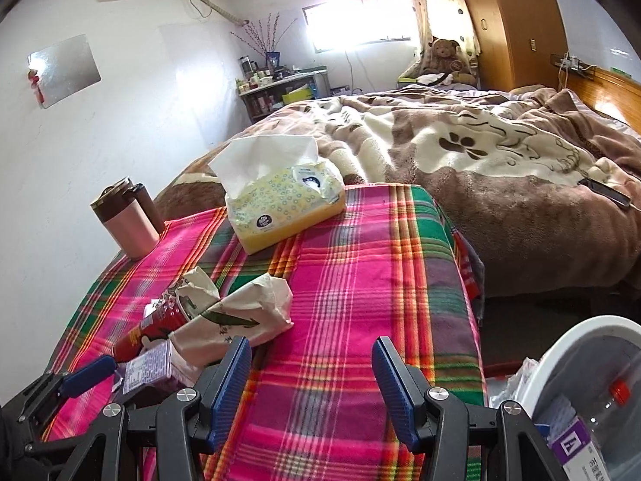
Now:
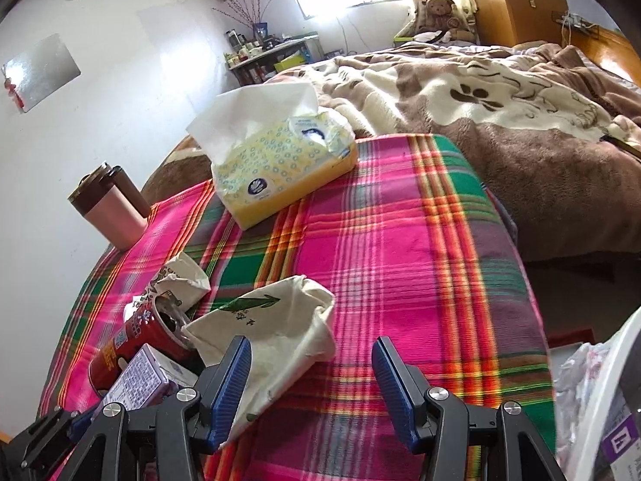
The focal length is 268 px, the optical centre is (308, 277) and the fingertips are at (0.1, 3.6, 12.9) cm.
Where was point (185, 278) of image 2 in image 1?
[201, 287]
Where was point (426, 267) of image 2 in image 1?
[386, 291]
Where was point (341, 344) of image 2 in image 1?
[318, 341]
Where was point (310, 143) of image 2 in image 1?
[308, 189]
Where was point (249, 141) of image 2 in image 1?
[259, 182]
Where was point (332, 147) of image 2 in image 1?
[325, 194]
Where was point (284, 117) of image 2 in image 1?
[289, 165]
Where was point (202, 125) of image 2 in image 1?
[222, 163]
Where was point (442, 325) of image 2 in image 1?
[393, 332]
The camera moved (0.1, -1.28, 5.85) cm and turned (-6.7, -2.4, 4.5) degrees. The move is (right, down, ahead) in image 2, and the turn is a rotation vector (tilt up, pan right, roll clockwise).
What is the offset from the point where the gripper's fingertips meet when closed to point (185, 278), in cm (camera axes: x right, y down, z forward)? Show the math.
In image 1: (201, 287)
Lens distortion: small
Without the rotation = (201, 287) rotated by (6.7, 2.4, -4.5) degrees = (214, 264)
Parallax in x = 214 - 185 = 29 px
Pixels from centre = 214 - 308 = -94 px
Depth = (focal length * move right - pixels from centre * move ahead) / parallax = (268 * 0.1 - (-94) * 5.85) / 29 = (26.8 - (-549.9)) / 29 = 576.7 / 29 = 19.9 cm
Right of the camera ≈ -9.8 cm
Down from the camera ≈ 0.0 cm
Offset = (right, down, depth) - fingertips = (-9.8, 0.0, 19.9) - (0.1, 3.6, 12.9) = (-9.9, -3.6, 7.0) cm
Between the fingers? no
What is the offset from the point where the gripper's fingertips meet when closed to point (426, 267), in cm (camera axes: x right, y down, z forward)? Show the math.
In image 1: (386, 291)
Lens distortion: too large to triangulate
Depth by eye ≈ 15.1 cm
Right of the camera ≈ 7.2 cm
Down from the camera ≈ -0.6 cm
Offset = (right, down, depth) - fingertips = (7.2, -0.6, 15.1) - (0.1, 3.6, 12.9) = (7.1, -4.2, 2.2) cm
Between the fingers? no
